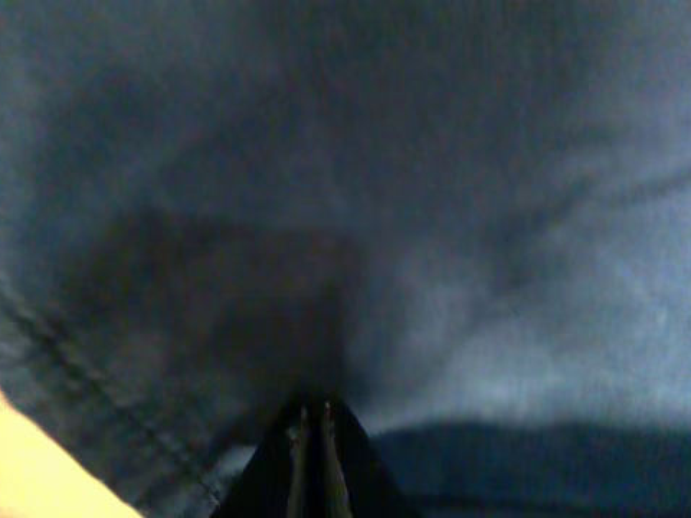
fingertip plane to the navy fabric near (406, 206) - 7 millimetres.
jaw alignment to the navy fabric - 17 millimetres right, then 45 millimetres up.
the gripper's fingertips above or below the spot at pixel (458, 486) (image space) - Above.
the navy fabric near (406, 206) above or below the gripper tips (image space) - Above.
